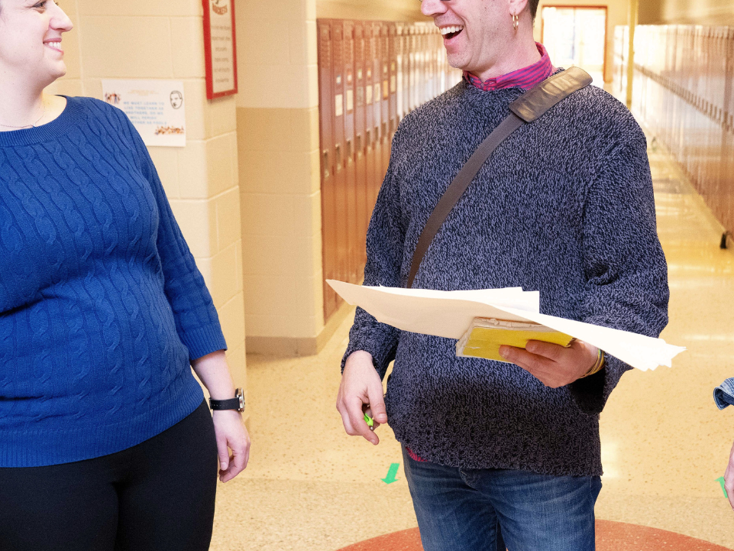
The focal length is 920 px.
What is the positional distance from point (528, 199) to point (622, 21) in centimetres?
2331

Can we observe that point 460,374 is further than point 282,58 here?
No

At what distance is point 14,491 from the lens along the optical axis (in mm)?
1461

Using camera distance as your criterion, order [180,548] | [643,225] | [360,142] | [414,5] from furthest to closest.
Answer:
[414,5] → [360,142] → [180,548] → [643,225]

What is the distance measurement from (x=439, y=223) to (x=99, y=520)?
70 cm

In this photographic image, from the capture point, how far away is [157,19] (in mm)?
3037

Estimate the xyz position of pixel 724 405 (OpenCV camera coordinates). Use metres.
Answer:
(0.65, 0.24, 1.62)

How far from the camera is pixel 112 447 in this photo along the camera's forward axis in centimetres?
151

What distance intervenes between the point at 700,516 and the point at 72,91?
95.1 inches

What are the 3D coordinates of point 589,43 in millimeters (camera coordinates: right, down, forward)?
(5842, -6112, 23416)

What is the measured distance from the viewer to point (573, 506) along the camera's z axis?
1.43m

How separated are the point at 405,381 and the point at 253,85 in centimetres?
304

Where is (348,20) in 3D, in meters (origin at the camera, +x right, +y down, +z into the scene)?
(-0.09, -1.34, 4.81)

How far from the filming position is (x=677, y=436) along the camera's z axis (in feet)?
11.4

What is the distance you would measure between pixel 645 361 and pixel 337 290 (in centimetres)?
42

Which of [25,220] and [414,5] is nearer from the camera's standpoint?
[25,220]

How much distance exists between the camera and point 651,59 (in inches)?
489

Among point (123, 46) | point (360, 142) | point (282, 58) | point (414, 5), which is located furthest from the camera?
point (414, 5)

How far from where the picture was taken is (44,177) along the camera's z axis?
1474mm

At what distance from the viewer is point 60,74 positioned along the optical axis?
5.11 feet

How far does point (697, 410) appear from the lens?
3.72 m

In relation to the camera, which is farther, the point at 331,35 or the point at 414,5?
the point at 414,5

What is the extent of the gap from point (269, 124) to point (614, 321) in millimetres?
3222
